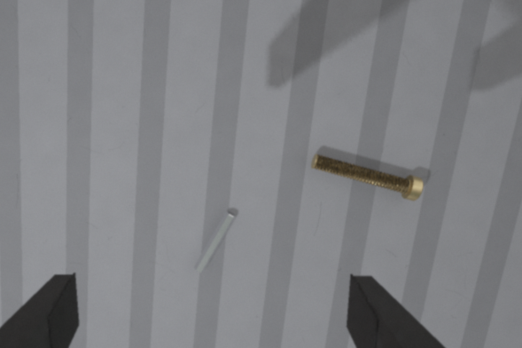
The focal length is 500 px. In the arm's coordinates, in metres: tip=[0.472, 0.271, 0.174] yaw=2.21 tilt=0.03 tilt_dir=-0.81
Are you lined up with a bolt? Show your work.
Bolt: at (370, 177)
Going straight down, the gripper lands at: (219, 181)
Offset right in the picture ≈ 0.075 m
Offset up in the picture ≈ 0.005 m
Picture right, in the arm's axes = (cos(yaw), sin(yaw)) = (cos(2.21), sin(2.21)) = (-0.597, 0.803)
Picture up, in the arm's axes = (-sin(yaw), cos(yaw)) = (-0.803, -0.597)
Move = offset right × picture right + offset up × picture up = 0.075 × (-0.597, 0.803) + 0.005 × (-0.803, -0.597) = (-0.049, 0.057) m
New position = tip + move = (0.472, 0.271) + (-0.049, 0.057) = (0.423, 0.328) m
Length of the move = √((-0.049)² + 0.057²) = 0.075 m
Lined up (within 0.02 m)? 0.075 ≥ 0.02, so no
